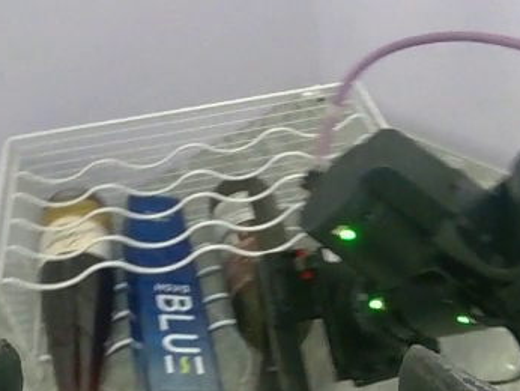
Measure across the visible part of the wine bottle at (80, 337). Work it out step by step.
True span ~ 5.4 cm
Opposite edges: (47, 337), (107, 337)
Apparent span = 107 - 47 = 60 px
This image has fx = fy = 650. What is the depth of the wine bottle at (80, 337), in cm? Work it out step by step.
Distance = focal length * true span / apparent span = 650 * 5.4 / 60 = 58.5 cm
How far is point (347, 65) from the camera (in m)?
0.95
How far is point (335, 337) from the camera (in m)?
0.43
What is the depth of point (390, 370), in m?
0.44
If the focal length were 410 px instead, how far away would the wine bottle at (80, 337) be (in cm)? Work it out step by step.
Distance = focal length * true span / apparent span = 410 * 5.4 / 60 = 36.9 cm
